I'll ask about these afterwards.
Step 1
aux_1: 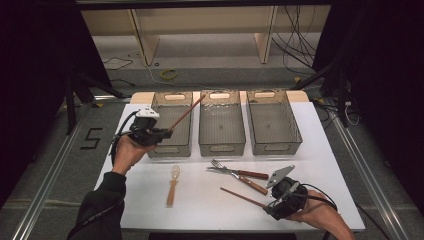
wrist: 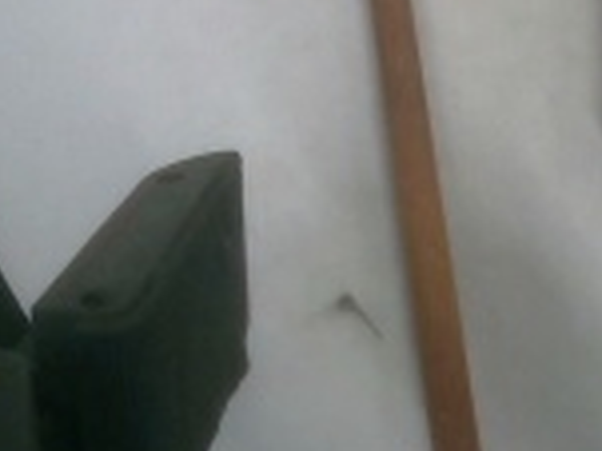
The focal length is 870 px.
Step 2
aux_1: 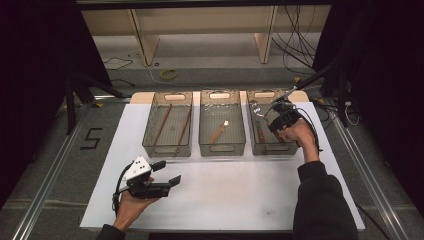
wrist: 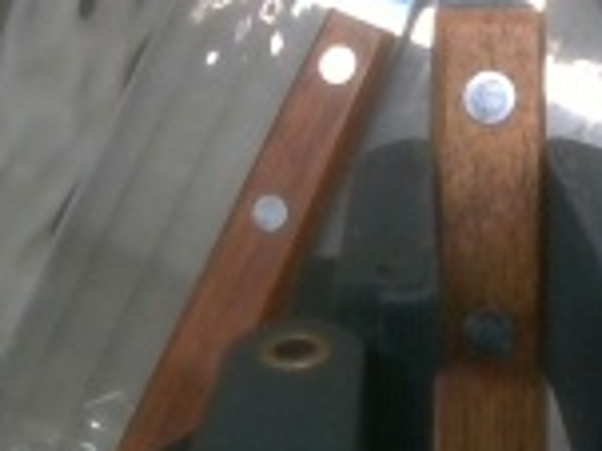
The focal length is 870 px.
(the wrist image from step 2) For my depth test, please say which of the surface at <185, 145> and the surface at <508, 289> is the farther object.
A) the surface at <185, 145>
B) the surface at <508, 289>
A)
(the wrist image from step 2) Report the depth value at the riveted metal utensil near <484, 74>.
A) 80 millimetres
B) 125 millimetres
A)
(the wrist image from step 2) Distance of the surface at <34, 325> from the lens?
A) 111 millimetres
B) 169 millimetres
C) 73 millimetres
B)
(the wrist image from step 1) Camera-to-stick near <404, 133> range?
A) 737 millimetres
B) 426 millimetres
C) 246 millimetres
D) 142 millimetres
D)
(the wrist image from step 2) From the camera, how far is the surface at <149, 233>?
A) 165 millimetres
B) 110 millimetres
A)
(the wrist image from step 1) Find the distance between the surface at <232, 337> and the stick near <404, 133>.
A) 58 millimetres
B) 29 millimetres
A)
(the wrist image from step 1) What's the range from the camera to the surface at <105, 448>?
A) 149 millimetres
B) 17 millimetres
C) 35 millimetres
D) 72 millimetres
D)
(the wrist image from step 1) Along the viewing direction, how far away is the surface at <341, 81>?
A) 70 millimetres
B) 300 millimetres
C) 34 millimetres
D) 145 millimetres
D)
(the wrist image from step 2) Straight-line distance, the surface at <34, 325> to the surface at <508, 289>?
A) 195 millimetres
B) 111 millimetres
B)
